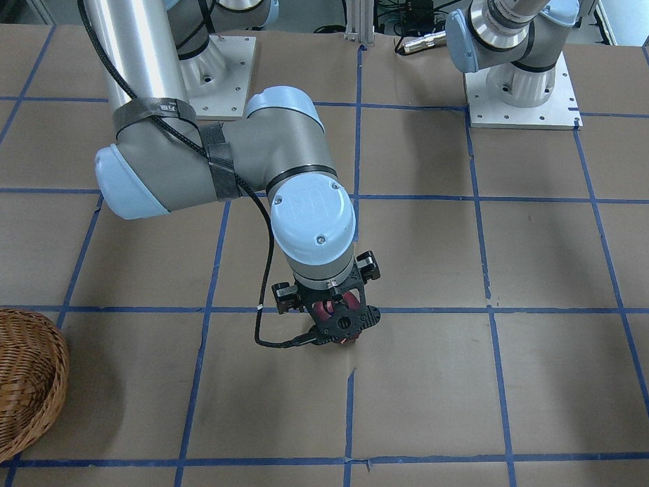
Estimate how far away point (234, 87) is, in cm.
108.5
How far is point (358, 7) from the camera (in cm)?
111.2
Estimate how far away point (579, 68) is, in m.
1.187
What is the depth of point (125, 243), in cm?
89.8
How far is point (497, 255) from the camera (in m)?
0.920
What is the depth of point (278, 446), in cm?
74.0
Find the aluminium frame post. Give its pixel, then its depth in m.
(359, 20), 1.145 m
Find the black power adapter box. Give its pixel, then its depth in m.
(416, 14), 2.239 m
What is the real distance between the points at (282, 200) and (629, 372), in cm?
67.6
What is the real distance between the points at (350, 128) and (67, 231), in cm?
57.4
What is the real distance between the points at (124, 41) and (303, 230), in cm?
26.5
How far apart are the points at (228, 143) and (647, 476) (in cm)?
75.8
